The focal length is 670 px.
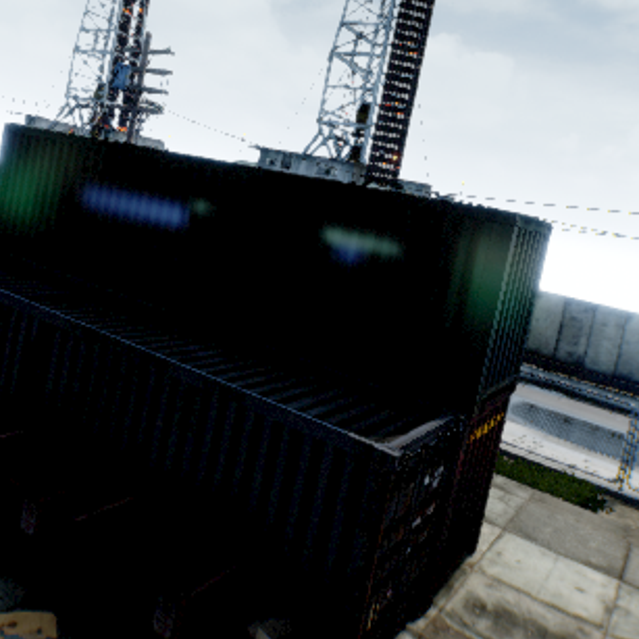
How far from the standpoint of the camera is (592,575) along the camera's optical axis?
517 inches

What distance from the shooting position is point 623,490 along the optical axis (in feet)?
59.1

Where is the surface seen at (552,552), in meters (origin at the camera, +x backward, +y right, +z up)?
(-13.65, 4.27, -4.19)

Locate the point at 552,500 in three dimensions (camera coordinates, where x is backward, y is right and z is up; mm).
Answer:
(-16230, 5141, -3870)

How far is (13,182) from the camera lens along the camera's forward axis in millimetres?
15126

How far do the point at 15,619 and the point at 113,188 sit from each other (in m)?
8.22

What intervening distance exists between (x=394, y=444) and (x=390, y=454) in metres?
0.33

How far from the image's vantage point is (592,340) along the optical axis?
30.5m

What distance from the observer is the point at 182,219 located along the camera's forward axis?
12677 mm

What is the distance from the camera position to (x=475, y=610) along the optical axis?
11071 millimetres

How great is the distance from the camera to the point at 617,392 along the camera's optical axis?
29.9 metres

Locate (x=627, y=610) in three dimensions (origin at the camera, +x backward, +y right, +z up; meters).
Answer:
(-12.22, 4.97, -4.61)

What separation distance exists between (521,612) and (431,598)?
1.55 m

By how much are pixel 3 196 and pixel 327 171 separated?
86.4ft

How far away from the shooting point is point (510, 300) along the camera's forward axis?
10.6 metres

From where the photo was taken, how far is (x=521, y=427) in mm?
21485

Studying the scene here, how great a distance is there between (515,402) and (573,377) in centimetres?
701
